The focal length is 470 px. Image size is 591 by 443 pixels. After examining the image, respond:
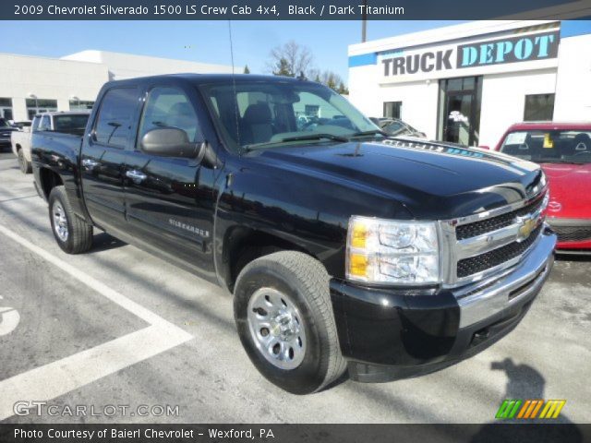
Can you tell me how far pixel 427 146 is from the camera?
3.39 metres

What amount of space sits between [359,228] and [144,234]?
2.33 meters

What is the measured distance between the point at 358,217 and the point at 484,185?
29.7 inches

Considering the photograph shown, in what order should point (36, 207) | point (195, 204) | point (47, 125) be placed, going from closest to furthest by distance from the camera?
point (195, 204) < point (36, 207) < point (47, 125)

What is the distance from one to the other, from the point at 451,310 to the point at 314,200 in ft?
2.81

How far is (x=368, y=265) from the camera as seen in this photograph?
222cm

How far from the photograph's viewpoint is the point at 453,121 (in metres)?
16.7

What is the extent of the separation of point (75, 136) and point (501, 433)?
480 centimetres

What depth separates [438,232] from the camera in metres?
2.18

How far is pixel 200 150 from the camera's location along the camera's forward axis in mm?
3141

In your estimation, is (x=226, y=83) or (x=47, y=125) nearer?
(x=226, y=83)

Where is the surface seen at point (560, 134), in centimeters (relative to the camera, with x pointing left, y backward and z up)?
(-330, -581, 109)

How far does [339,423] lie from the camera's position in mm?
2564

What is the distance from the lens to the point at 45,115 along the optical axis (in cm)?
1230

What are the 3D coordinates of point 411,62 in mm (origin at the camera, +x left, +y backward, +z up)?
(-4349, -17484, 5977)

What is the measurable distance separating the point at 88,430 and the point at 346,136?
259 centimetres

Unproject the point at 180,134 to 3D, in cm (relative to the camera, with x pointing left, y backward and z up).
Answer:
(76, -307, 57)

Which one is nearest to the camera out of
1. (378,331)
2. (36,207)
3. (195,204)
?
(378,331)

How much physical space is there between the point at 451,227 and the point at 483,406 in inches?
47.3

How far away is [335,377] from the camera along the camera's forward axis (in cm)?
257

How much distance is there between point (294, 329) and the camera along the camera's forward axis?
2648 millimetres

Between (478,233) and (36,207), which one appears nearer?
(478,233)

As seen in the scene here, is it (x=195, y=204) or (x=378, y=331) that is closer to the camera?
(x=378, y=331)
